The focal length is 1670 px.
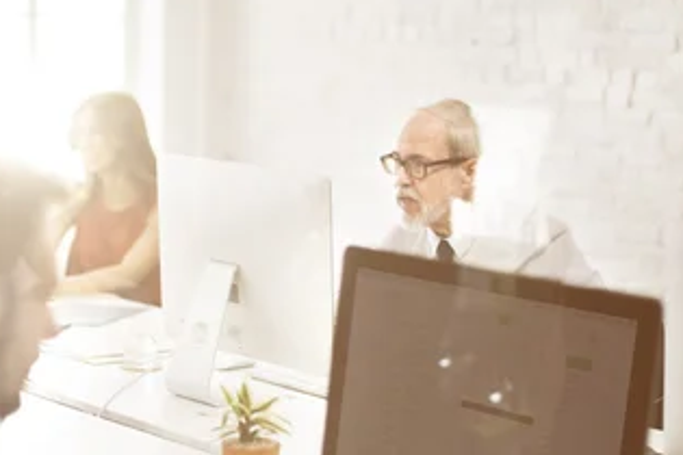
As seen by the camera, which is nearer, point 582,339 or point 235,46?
point 582,339

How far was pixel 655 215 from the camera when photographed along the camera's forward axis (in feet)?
15.8

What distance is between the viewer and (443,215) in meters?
3.63

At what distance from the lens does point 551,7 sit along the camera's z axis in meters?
5.07

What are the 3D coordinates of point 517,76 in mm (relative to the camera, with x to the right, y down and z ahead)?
(533, -458, 5159)

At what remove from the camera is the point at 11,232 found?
5.88ft

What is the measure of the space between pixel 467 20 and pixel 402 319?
3.48 m

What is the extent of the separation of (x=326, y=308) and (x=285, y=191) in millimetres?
207

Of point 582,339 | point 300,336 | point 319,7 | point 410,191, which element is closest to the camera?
point 582,339

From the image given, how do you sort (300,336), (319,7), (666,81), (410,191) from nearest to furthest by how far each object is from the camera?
(300,336)
(410,191)
(666,81)
(319,7)

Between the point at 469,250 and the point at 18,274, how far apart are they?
5.10ft

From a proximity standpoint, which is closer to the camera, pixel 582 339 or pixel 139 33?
pixel 582 339

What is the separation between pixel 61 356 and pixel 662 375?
1.40 m

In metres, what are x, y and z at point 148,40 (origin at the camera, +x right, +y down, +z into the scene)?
(-0.72, -0.70, 6.24)

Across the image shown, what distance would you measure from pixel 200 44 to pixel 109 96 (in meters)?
1.78

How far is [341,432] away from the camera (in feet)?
6.65

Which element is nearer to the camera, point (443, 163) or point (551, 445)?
point (551, 445)

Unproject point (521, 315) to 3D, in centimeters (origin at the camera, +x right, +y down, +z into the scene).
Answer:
(19, 9, 182)

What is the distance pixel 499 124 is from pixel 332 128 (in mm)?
820

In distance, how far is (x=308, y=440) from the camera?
9.08ft

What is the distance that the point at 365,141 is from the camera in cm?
575

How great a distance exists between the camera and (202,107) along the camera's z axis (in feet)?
20.4

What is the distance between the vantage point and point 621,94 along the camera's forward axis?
16.0ft
